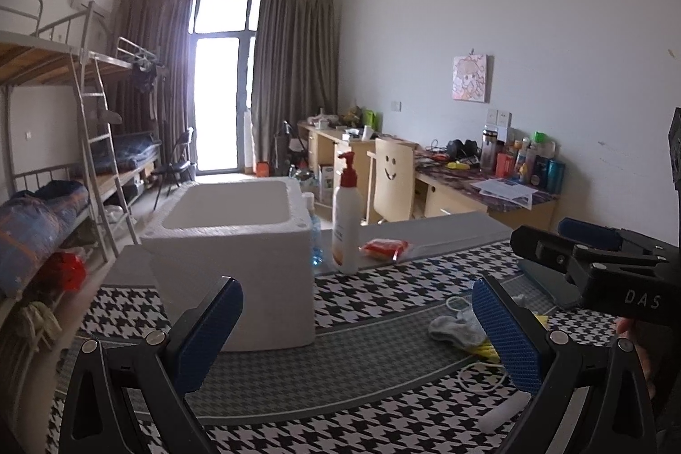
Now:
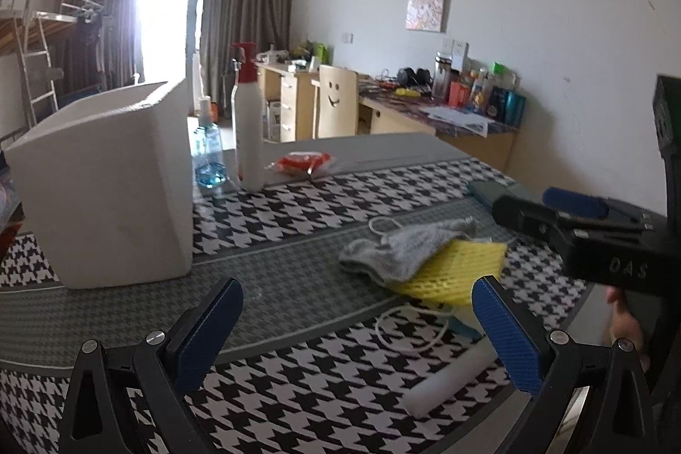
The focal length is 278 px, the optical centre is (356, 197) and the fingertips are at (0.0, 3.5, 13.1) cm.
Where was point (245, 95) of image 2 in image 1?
[348, 196]
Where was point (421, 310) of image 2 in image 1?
[488, 364]
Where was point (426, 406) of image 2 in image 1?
[493, 426]
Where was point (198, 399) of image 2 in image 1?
[336, 433]
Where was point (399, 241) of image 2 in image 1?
[471, 316]
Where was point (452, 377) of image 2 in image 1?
[508, 407]
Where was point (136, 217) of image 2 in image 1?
[281, 304]
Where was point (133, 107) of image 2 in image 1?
[291, 227]
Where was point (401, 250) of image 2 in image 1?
[474, 323]
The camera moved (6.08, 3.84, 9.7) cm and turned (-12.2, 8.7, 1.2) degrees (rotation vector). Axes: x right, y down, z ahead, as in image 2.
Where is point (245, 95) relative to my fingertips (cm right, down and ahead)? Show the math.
Match in image 1: (348, 196)
Lens distortion: too large to triangulate
Estimated depth: about 30.0 cm
Right of the camera: about -13.3 cm
Down from the camera: about -12.4 cm
From the fingertips = (right, down, depth) - fingertips = (-13.3, -12.4, 30.0) - (0.0, 3.5, 13.1) = (-13.3, -15.9, 16.9) cm
Between the fingers? no
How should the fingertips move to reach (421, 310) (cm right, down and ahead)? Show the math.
Match in image 1: (488, 364)
Lens distortion: too large to triangulate
Estimated depth: about 22.0 cm
Right of the camera: about 5.6 cm
Down from the camera: about 9.6 cm
From the fingertips = (right, down, depth) - fingertips = (5.6, 9.6, 22.0) - (0.0, 3.5, 13.1) = (5.6, 6.1, 8.9) cm
Between the fingers? no
